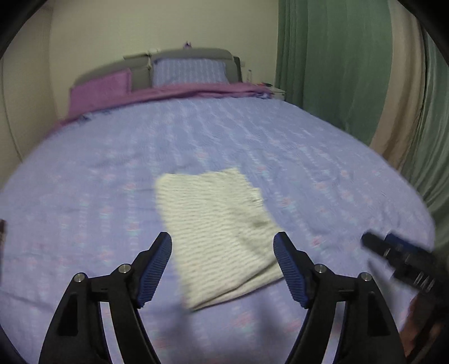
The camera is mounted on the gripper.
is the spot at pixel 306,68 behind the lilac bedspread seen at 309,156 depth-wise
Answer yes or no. yes
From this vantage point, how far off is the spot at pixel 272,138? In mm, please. I'd estimate 434 millimetres.
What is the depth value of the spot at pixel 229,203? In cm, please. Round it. Roughly 27 centimetres from the viewpoint.
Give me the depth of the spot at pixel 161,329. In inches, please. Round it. Its depth is about 5 inches.
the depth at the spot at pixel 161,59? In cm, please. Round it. Close to 122 centimetres.
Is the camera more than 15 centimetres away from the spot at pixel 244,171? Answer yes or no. yes
